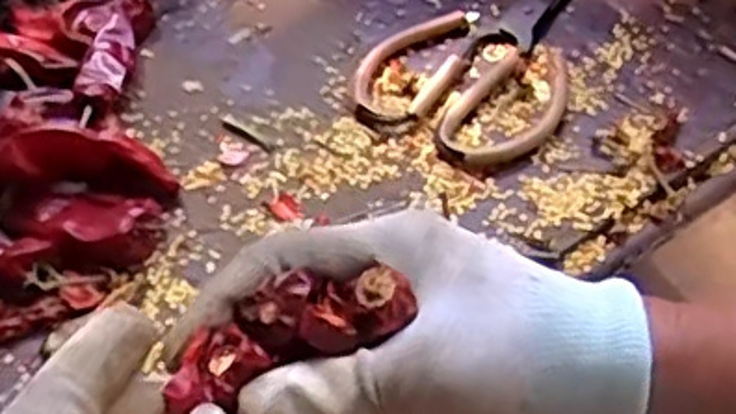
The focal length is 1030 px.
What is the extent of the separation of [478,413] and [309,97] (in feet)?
1.029

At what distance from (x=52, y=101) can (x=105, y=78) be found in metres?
0.030

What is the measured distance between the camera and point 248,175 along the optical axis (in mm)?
544

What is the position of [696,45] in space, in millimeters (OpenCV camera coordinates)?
(184, -91, 563)

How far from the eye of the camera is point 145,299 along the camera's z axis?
0.499 m

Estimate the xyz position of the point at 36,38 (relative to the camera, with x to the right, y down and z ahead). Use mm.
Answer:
(-191, -98, 609)

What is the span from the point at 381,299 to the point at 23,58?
0.377 metres

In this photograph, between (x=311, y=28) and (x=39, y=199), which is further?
(x=311, y=28)

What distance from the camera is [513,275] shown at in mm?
306

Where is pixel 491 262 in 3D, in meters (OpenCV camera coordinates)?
(0.038, 0.017, 0.311)

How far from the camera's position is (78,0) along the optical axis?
61.9 cm

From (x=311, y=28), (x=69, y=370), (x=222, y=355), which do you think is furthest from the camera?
(x=311, y=28)

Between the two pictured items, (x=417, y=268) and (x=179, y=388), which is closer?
(x=179, y=388)

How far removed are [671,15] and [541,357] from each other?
349 millimetres

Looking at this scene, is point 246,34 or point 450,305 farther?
point 246,34

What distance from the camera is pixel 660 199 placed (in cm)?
49.9

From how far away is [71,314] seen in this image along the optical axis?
49.4 centimetres

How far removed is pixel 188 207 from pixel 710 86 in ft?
0.933

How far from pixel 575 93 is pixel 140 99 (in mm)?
244

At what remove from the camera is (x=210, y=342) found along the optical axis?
1.002 feet

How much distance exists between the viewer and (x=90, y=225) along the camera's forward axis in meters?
0.511

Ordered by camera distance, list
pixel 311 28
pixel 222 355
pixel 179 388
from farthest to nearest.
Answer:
pixel 311 28 > pixel 222 355 > pixel 179 388

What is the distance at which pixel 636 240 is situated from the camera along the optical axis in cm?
49.5
